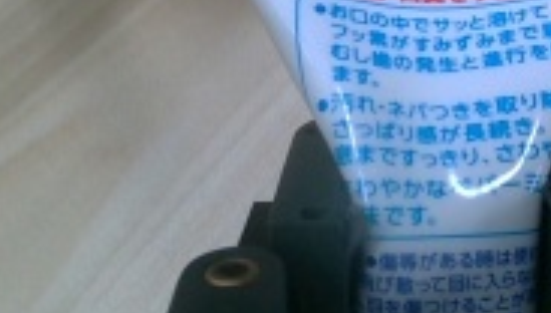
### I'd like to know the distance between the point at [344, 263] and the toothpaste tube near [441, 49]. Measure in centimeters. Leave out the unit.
3.0

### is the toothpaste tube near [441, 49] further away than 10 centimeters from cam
No

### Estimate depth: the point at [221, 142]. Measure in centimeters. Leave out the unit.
17.8

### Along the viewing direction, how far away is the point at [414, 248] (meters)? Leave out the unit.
0.084

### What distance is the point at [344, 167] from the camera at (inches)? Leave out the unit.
3.4

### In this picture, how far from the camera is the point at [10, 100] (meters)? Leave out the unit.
0.186

